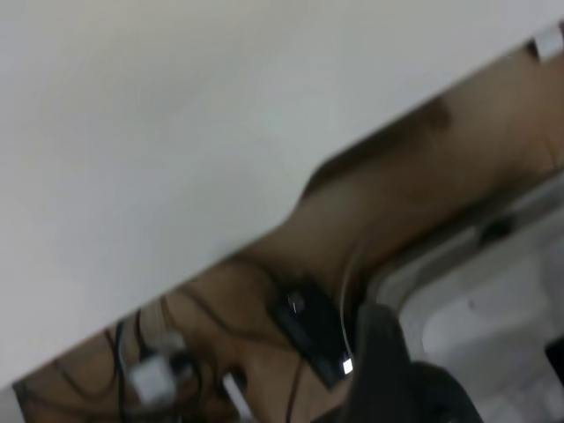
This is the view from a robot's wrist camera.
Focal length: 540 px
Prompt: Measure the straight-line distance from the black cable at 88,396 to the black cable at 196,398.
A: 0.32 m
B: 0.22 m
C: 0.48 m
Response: B

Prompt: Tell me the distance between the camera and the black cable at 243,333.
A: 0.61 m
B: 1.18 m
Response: B

